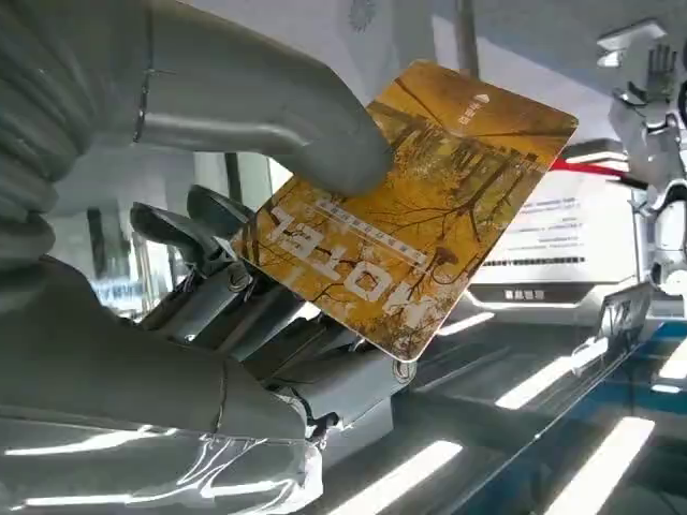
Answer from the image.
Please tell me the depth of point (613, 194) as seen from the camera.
approximately 240.2 inches
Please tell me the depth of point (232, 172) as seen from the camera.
approximately 134.7 inches
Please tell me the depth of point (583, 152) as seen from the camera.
approximately 240.0 inches
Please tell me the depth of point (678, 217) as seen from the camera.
approximately 55.8 inches
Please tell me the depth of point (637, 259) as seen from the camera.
approximately 236.0 inches
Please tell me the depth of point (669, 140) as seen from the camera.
approximately 56.3 inches
